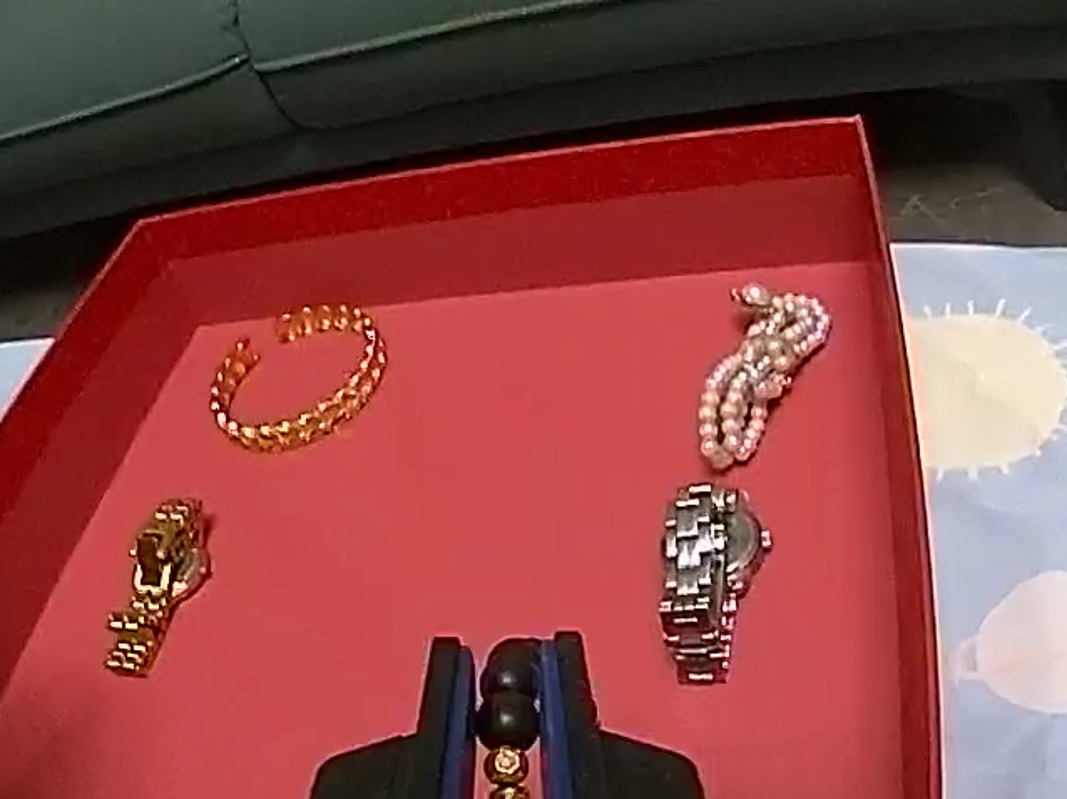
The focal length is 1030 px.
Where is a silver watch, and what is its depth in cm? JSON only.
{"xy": [713, 539], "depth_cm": 21.5}
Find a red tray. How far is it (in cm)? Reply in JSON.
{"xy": [554, 313], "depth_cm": 31.0}
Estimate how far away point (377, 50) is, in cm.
78.9
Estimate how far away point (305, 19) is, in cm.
79.7
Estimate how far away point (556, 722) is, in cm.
10.1
